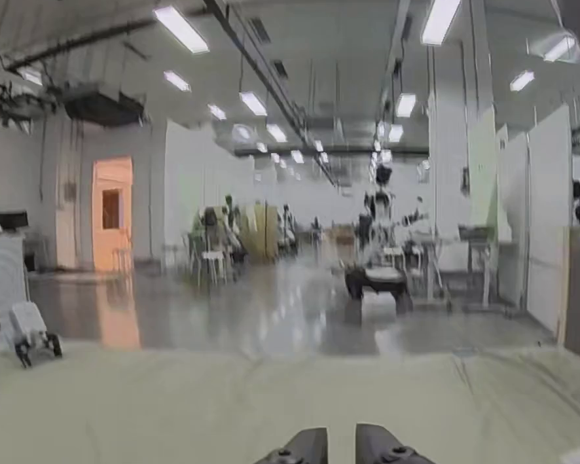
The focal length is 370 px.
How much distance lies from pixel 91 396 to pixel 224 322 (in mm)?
2758

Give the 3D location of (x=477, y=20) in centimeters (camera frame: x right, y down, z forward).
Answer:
(311.5, -384.2, 535.2)

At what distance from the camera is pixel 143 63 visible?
705.1cm

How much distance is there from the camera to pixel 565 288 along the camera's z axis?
36.34 inches

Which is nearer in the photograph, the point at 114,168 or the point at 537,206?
the point at 537,206

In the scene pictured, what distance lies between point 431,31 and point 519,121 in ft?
10.884

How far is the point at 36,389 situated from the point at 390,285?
3.612 metres

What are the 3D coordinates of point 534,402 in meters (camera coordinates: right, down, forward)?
(0.520, 0.363, 0.624)

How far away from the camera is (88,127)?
7.334 meters

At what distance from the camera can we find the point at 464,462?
1.570 feet

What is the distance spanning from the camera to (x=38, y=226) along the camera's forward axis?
6.661m

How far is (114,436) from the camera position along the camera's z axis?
595 millimetres

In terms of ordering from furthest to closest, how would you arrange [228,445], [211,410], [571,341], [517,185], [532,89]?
[532,89]
[517,185]
[571,341]
[211,410]
[228,445]

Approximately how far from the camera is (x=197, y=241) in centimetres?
678.6

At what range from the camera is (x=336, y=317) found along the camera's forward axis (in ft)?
11.552

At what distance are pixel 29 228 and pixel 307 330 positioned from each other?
661.1cm

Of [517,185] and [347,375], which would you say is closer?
[347,375]

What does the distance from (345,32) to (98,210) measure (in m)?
6.014

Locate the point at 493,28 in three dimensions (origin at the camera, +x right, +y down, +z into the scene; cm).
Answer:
(355.5, -388.0, 552.9)

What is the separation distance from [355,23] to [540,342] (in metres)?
6.200

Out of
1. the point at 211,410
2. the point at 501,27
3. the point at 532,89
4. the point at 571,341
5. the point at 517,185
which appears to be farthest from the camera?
the point at 532,89

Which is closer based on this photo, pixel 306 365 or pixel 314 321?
pixel 306 365

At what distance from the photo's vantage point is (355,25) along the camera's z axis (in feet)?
20.448
